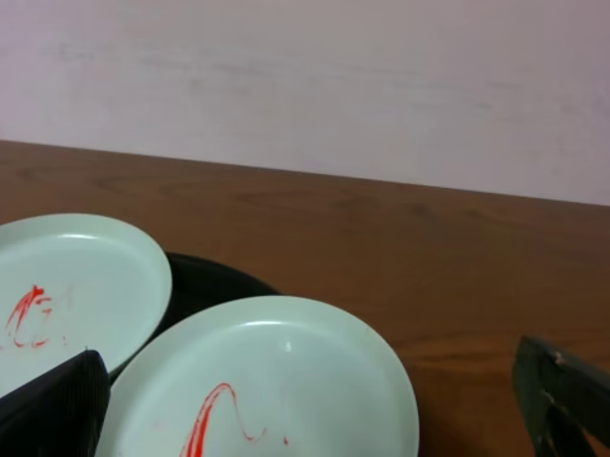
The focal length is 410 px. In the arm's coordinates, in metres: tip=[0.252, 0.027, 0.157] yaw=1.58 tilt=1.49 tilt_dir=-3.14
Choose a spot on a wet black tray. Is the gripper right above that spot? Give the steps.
Wet black tray: at (212, 284)
Going straight down, the gripper lands: below the image
Error right in the image ≈ -0.066 m
Error up in the image ≈ 0.224 m
Image right, in the arm's axes = (cos(yaw), sin(yaw)) = (cos(1.58), sin(1.58)) = (-0.009, 1.000)
Image up, in the arm's axes = (-sin(yaw), cos(yaw)) = (-1.000, -0.009)
Move = error right × image right + error up × image up = -0.066 × (-0.009, 1.000) + 0.224 × (-1.000, -0.009) = (-0.223, -0.068) m
New position = tip + move = (0.252, 0.027) + (-0.223, -0.068) = (0.029, -0.041) m
Length of the move = √((-0.223)² + (-0.068)²) = 0.233 m
Lined up (within 0.02 m)? 0.233 ≥ 0.02, so no
